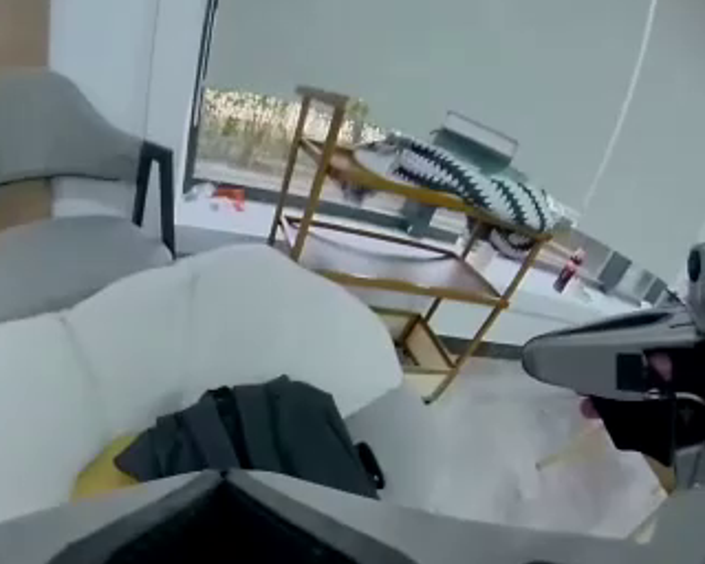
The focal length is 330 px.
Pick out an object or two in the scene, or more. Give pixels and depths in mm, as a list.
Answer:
- backpack (254,426): 444 mm
- seat (111,369): 424 mm

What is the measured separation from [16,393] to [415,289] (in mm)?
849

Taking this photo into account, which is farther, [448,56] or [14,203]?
[448,56]

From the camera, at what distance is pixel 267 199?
1160mm

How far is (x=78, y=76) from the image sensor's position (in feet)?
1.81

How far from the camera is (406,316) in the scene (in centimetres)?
131.8

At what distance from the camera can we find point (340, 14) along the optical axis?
2.942 feet

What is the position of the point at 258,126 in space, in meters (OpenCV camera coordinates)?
(-0.290, -0.545, 1.076)

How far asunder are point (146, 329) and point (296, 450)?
31.6cm

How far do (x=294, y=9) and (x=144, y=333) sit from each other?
3.242ft

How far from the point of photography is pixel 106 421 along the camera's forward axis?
415 millimetres

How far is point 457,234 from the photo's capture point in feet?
4.95

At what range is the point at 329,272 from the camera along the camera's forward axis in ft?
2.46

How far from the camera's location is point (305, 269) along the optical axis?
0.68 m

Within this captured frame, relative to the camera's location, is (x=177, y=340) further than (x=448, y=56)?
No

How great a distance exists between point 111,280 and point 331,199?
0.93 metres

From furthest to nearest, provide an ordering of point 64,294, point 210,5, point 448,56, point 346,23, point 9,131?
point 448,56
point 346,23
point 210,5
point 9,131
point 64,294

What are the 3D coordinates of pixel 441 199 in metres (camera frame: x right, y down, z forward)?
(0.186, -0.167, 0.717)
